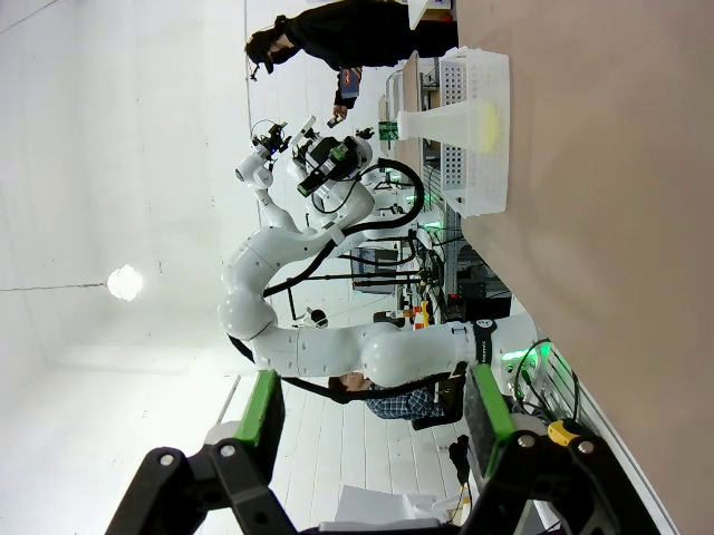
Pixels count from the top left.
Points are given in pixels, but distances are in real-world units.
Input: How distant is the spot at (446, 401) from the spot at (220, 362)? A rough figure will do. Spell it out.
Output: Two hundred sixty-four centimetres.
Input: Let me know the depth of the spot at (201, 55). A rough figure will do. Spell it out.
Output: Three hundred ninety-five centimetres.
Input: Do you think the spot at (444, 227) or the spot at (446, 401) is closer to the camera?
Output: The spot at (444, 227).
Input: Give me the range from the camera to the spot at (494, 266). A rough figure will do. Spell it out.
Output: Seventy-four centimetres.
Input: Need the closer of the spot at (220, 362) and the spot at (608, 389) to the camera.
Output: The spot at (608, 389).
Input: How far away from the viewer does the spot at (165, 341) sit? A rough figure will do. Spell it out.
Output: Four hundred fifty-two centimetres.
